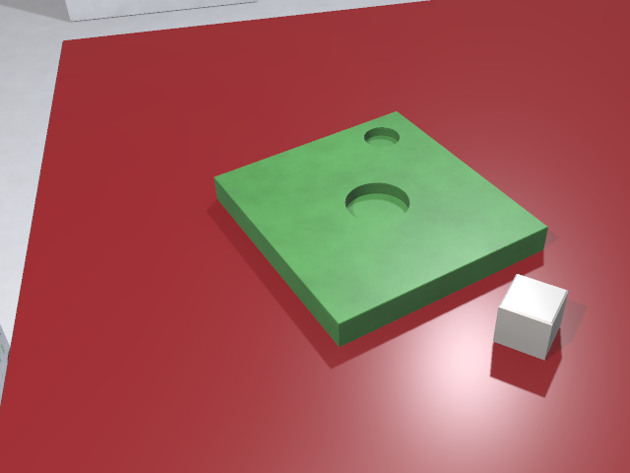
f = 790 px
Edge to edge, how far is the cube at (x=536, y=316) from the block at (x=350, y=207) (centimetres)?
4 cm
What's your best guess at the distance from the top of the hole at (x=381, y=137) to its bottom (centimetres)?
1 cm
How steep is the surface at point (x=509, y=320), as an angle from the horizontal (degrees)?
90 degrees
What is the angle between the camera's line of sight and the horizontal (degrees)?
40 degrees
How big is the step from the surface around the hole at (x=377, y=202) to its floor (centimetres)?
1 cm
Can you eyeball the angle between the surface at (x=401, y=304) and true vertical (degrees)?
0 degrees
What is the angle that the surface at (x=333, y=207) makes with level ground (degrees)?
0 degrees
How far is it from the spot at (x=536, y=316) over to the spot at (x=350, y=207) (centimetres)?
20 cm
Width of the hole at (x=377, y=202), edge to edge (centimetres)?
5 cm
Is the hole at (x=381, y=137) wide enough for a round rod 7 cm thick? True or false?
false
